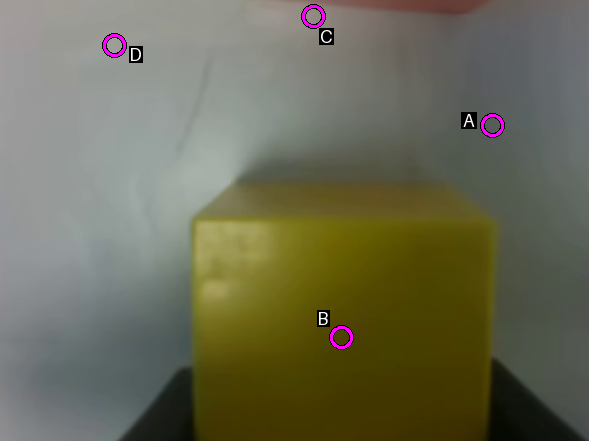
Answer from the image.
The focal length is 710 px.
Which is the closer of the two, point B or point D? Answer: point B
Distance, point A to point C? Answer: 3.8 cm
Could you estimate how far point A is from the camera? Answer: 13.0 cm
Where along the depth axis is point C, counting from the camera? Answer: 13.0 cm
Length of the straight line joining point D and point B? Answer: 6.9 cm
